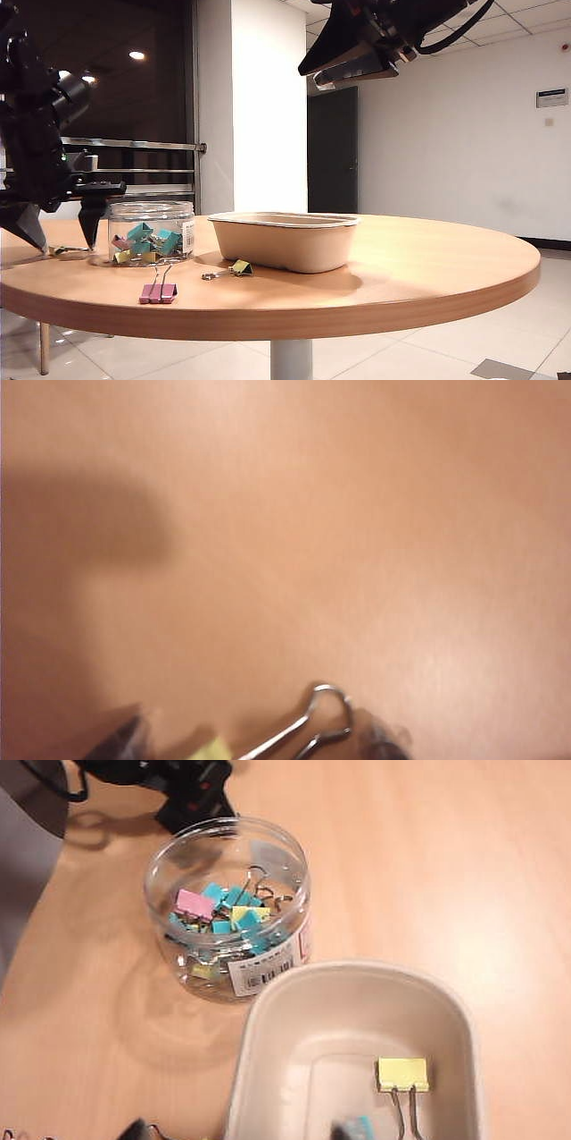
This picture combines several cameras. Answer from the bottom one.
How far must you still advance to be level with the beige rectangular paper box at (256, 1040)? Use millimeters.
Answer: About 147 mm.
